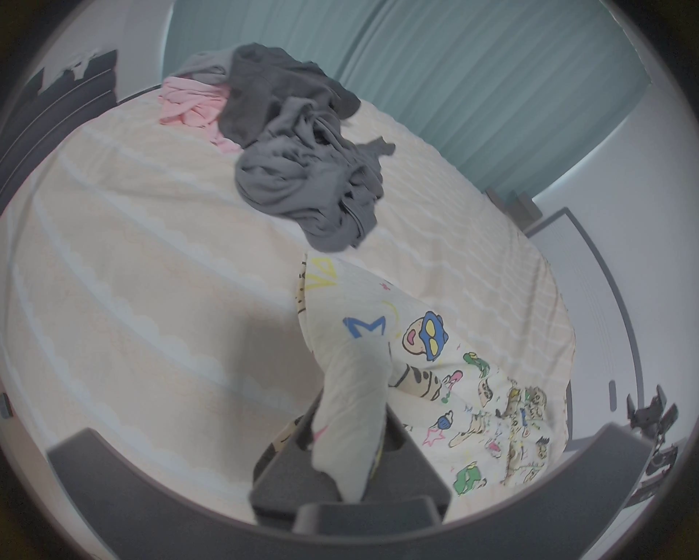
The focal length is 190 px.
> Depth reading at point [175, 296]? Reply in plain English.
From the viewpoint of this photo, point [175, 296] is 4.6in away.
> Seen from the camera, which is farther off, point [210, 425] or point [383, 203]? Reply in plain English.
Depth comparison of point [210, 425] and point [383, 203]: the farther is point [383, 203].
> Give an estimate of the distance between point [478, 291] and point [383, 203]. Reply in plain English.
The straight-line distance between point [478, 291] and point [383, 203] is 10.3in.
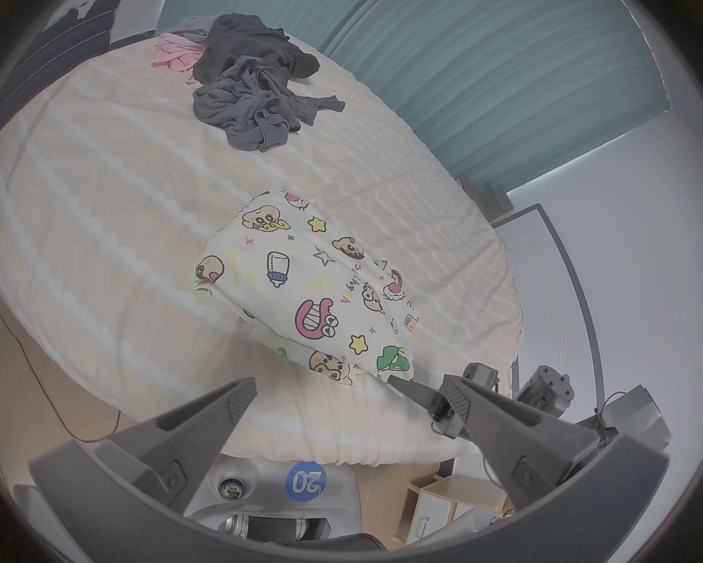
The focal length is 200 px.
> Depth reading at point [354, 322]? Reply in plain English.
From the viewpoint of this photo, point [354, 322] is 8.6in away.
> Seen from the camera, which is farther off, point [193, 163] or point [432, 322]? Reply in plain English.
Depth comparison of point [193, 163] and point [432, 322]: the farther is point [432, 322].
> Give an estimate of the distance between point [432, 322] and point [365, 226]. Reply in plain English.
The straight-line distance between point [432, 322] and point [365, 226] is 10.0in.
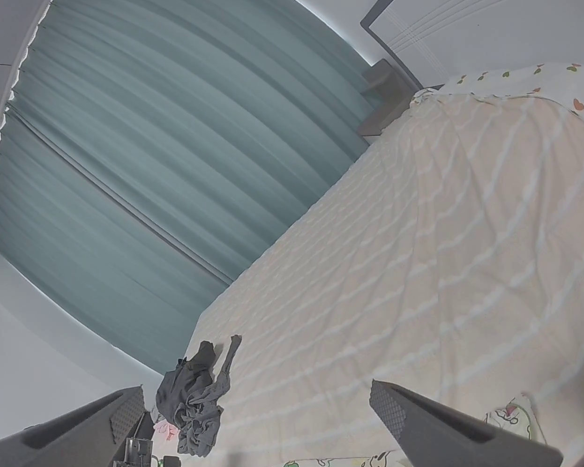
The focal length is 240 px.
> Depth reading at point [438, 396]? Reply in plain English.
From the viewpoint of this photo, point [438, 396] is 10.6in away.
> Seen from the camera, which is farther off, point [416, 315] or point [377, 112]? Reply in plain English.
Depth comparison of point [416, 315] and point [377, 112]: the farther is point [377, 112].
> Give an estimate of the distance between point [149, 354] and point [66, 124]. Reply in plain English.
The straight-line distance between point [149, 354] and point [66, 124] is 89.7in.
